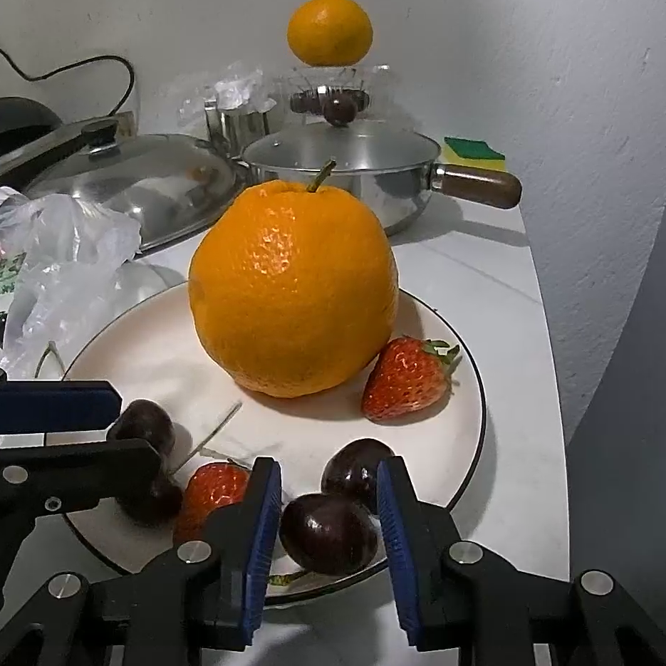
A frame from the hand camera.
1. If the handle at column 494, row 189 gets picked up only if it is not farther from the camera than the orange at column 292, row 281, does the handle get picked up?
no
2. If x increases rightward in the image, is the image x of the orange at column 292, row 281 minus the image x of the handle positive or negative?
negative
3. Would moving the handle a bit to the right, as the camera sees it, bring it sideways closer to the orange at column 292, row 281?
no
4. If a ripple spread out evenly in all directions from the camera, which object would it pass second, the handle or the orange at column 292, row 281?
the handle
